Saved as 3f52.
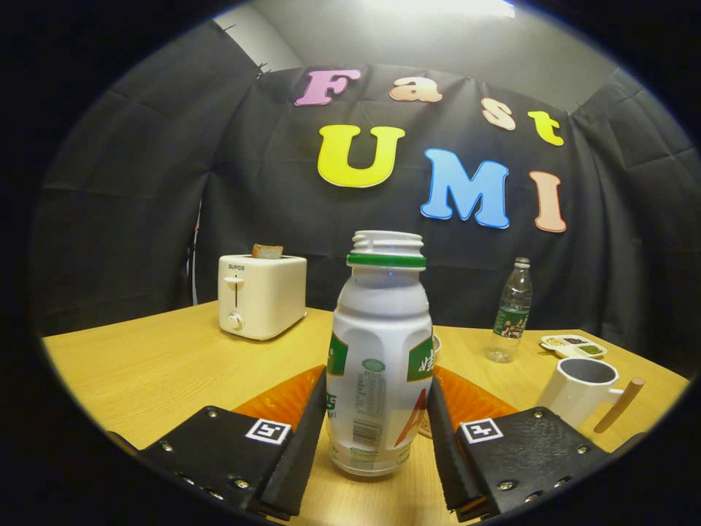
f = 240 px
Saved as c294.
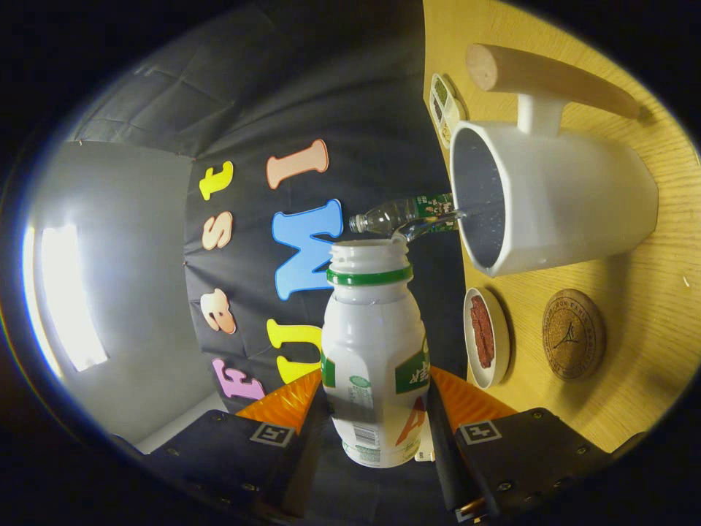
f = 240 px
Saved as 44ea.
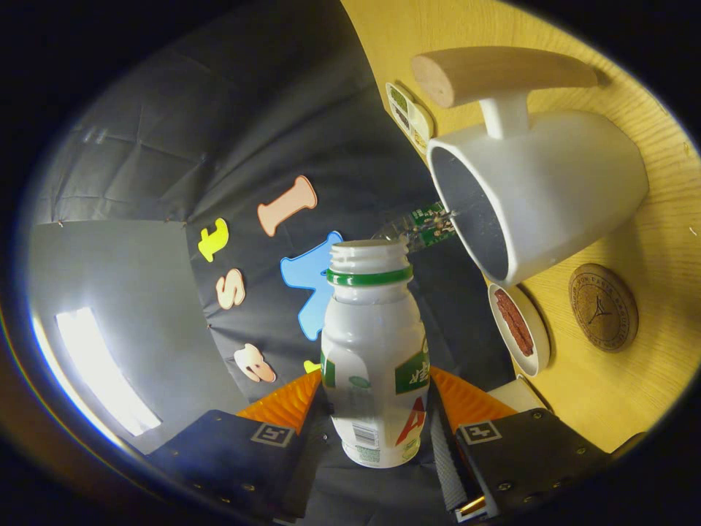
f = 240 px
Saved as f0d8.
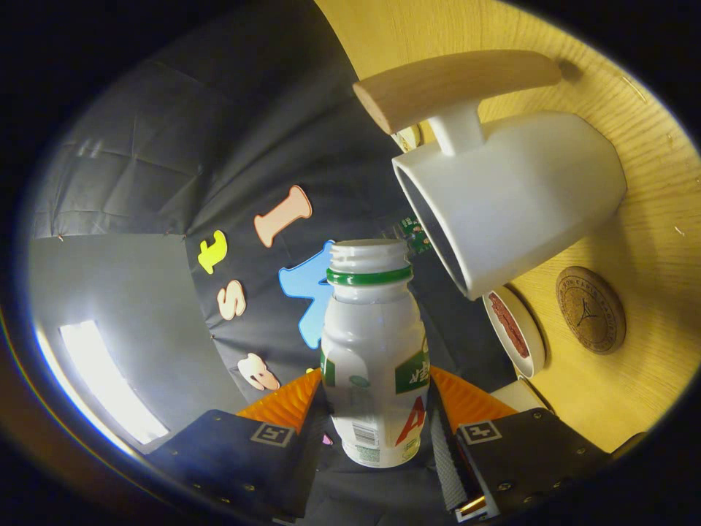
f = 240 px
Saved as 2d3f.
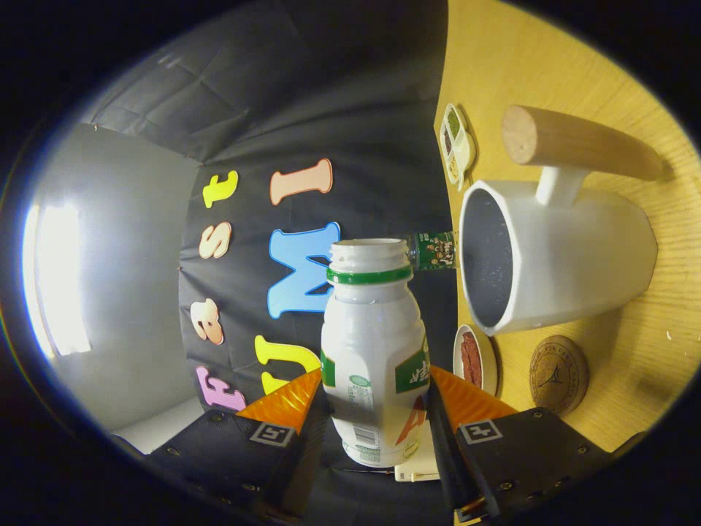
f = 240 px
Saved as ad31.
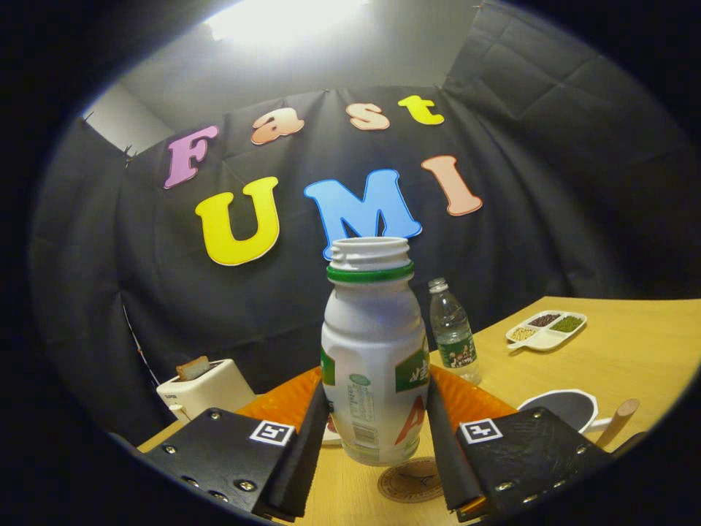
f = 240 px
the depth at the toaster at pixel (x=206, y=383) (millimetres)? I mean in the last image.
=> 276mm.
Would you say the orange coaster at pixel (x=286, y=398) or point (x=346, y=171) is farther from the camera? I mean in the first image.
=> Point (x=346, y=171).
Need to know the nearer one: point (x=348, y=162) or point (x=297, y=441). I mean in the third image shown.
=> Point (x=297, y=441).
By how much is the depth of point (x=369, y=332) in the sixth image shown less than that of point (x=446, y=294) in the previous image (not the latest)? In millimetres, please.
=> 579mm.
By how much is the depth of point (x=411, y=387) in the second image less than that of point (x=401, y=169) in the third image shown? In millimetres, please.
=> 635mm.
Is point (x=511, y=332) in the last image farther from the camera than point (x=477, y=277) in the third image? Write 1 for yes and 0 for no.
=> 0
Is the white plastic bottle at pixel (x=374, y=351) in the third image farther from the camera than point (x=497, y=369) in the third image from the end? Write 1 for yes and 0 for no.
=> 0
